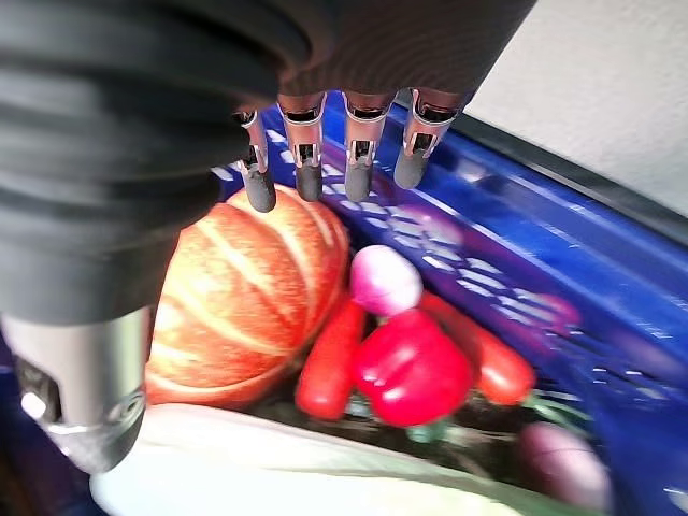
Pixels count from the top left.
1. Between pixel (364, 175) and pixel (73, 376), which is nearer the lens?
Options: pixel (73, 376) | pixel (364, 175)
pixel (73, 376)
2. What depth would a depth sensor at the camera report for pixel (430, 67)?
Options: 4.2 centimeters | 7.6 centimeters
7.6 centimeters
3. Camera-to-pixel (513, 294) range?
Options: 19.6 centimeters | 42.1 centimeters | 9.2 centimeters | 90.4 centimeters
19.6 centimeters
